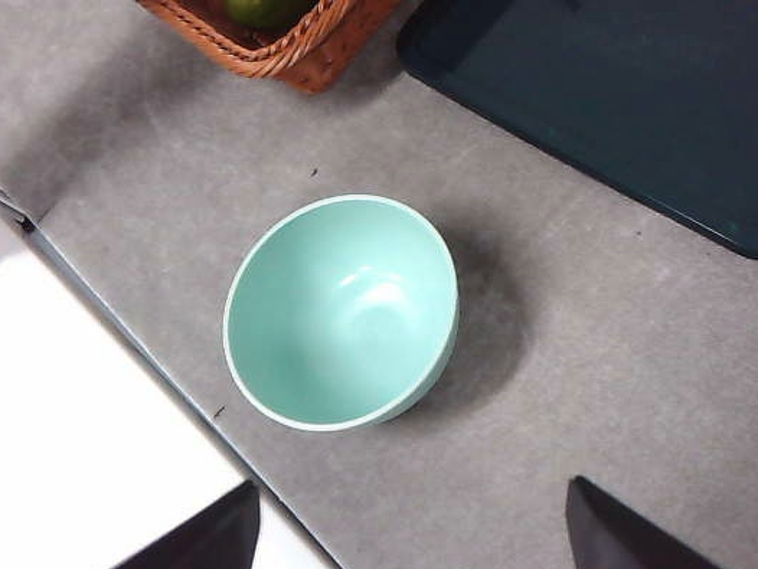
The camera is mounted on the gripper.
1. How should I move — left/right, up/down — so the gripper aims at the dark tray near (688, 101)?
right: 14.3 centimetres, up: 6.7 centimetres
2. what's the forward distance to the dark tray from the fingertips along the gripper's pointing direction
25.8 centimetres
